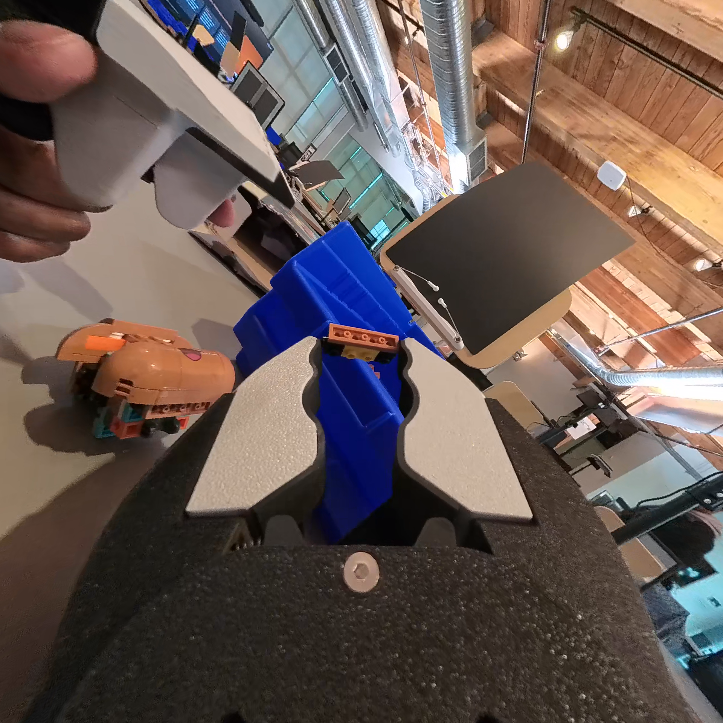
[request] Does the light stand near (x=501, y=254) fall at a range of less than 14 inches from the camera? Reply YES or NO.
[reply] NO
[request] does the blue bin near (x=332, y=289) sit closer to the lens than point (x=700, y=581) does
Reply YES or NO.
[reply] YES
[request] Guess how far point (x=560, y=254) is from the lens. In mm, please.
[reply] Relative to the camera, point (x=560, y=254) sits at a depth of 590 millimeters.
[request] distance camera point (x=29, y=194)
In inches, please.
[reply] The distance from the camera to point (x=29, y=194) is 4.8 inches.
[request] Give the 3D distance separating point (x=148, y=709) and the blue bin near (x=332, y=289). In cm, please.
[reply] Going straight from point (x=148, y=709) to the blue bin near (x=332, y=289) covers 27.0 centimeters.
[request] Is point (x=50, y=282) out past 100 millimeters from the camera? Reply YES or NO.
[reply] YES
